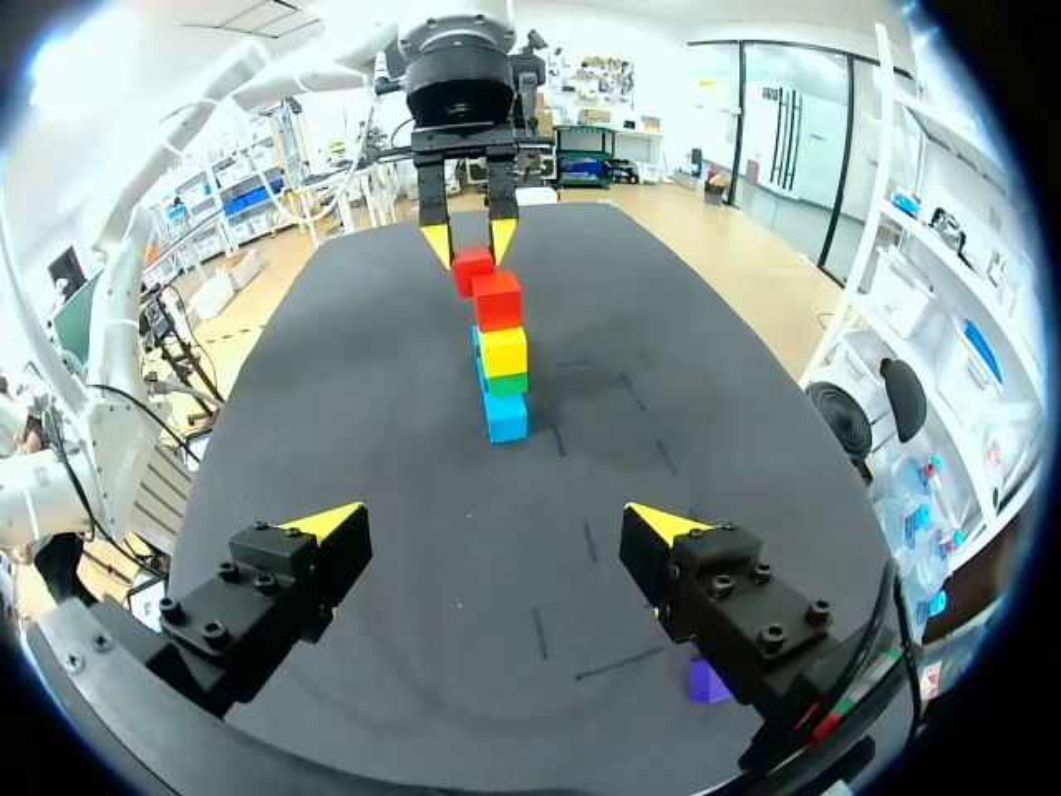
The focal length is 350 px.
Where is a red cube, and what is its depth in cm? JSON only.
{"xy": [494, 294], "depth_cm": 22.0}
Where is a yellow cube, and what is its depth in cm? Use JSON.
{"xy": [503, 347], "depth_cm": 23.4}
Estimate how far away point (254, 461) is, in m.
0.274
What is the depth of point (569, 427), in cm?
28.9
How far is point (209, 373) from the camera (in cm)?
157.1
